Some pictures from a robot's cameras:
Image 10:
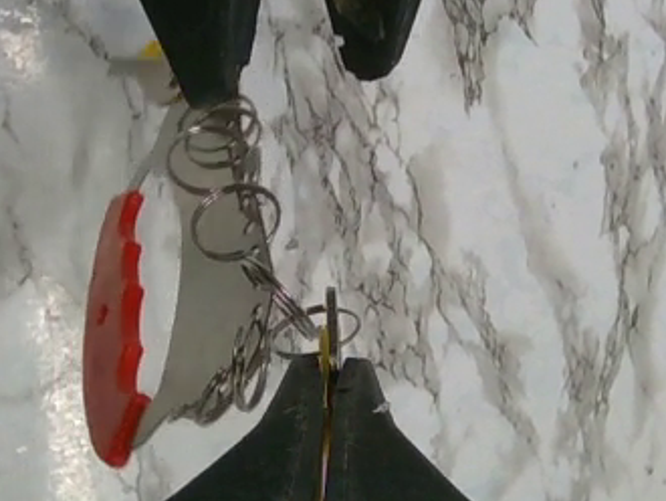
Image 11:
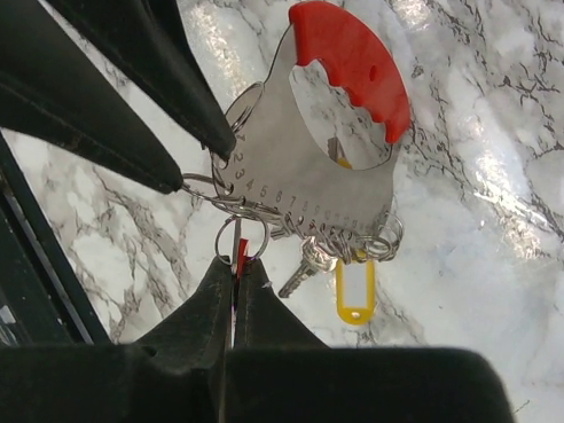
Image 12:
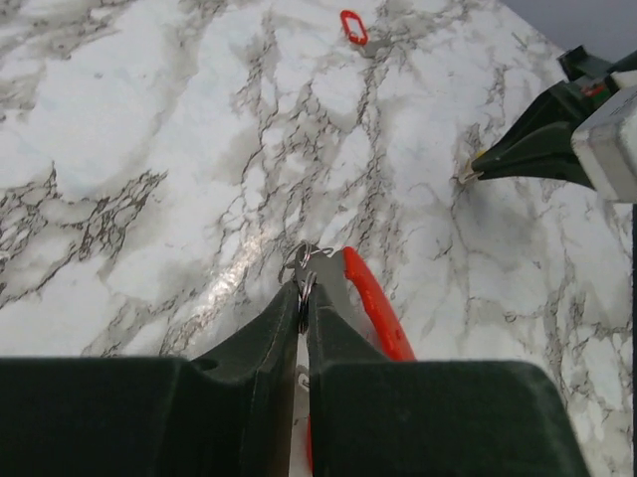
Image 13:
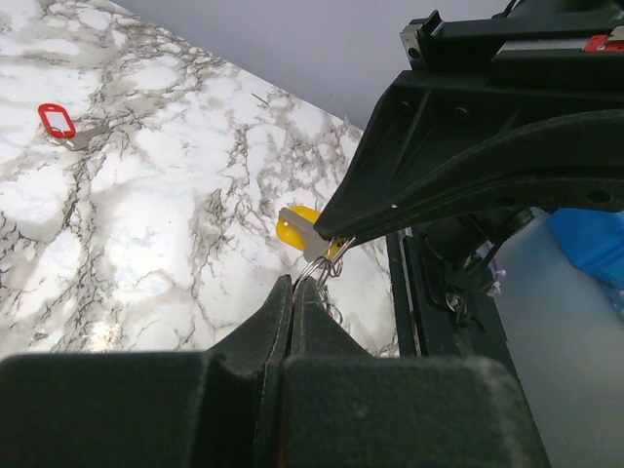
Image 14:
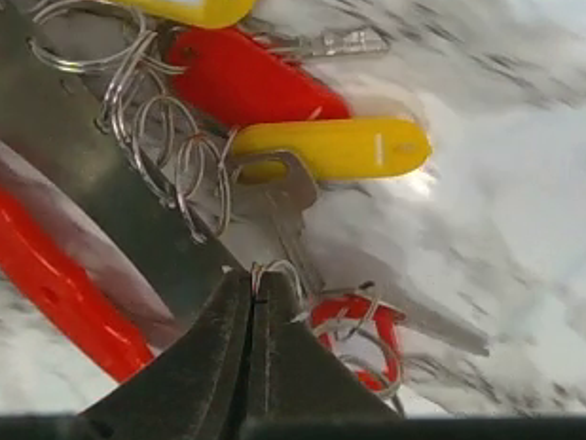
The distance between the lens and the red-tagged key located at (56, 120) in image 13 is 34.6 cm.
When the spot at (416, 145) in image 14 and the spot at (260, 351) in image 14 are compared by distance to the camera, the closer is the spot at (260, 351) in image 14.
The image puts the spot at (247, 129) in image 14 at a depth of 17.4 cm.
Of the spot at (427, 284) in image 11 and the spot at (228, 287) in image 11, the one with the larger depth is the spot at (427, 284) in image 11.
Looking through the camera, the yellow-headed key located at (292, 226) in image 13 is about 19.6 cm away.
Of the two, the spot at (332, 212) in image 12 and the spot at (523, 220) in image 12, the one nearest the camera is the spot at (332, 212) in image 12.
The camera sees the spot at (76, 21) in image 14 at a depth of 15.8 cm.
